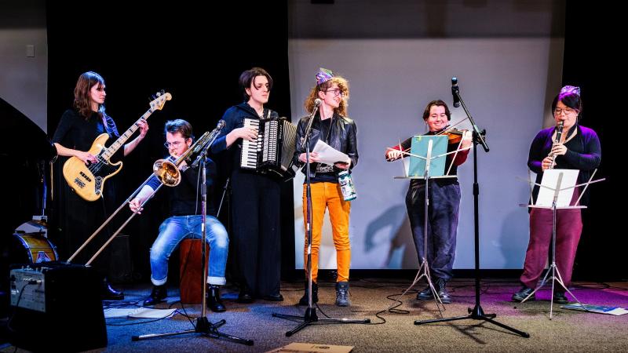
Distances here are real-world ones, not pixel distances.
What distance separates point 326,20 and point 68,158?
3110 millimetres

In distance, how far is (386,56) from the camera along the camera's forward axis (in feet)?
19.8

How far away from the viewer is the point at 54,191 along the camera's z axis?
5.52 m

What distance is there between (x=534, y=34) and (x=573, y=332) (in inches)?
147

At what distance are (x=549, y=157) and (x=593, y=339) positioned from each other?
1.59m

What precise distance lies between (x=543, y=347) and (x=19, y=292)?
3148mm

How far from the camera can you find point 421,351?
305 centimetres

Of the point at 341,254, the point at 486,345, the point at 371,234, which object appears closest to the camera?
the point at 486,345

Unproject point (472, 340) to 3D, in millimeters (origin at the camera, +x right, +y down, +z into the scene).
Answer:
(975, 1004, 3268)

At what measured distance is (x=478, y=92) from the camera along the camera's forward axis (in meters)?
6.02

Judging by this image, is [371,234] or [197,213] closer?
[197,213]

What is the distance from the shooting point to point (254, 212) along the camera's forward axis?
460cm

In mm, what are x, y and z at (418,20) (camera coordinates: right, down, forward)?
(1180, -1769, 6047)

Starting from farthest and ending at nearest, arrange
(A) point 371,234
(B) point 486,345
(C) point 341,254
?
(A) point 371,234 > (C) point 341,254 > (B) point 486,345

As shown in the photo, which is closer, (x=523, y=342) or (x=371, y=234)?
(x=523, y=342)

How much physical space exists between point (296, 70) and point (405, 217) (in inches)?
81.3

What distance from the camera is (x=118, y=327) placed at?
3.69 meters

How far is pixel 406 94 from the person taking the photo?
6035mm

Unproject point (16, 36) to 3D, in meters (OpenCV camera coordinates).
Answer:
(-3.37, -1.59, 6.03)

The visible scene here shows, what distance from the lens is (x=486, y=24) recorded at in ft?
19.8

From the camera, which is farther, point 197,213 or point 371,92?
point 371,92

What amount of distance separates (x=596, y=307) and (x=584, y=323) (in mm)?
569

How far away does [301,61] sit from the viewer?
5996mm
